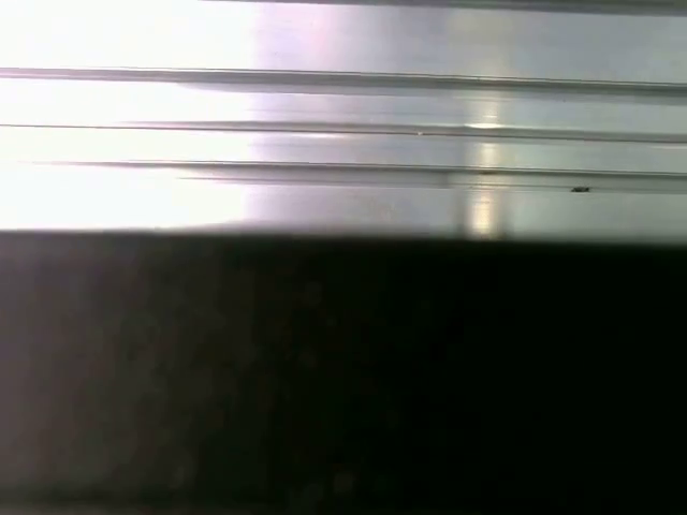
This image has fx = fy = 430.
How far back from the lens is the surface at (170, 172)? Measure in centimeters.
18.5
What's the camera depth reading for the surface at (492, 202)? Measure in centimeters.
19.0
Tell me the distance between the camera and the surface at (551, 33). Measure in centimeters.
18.9
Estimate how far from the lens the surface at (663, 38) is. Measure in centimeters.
19.2
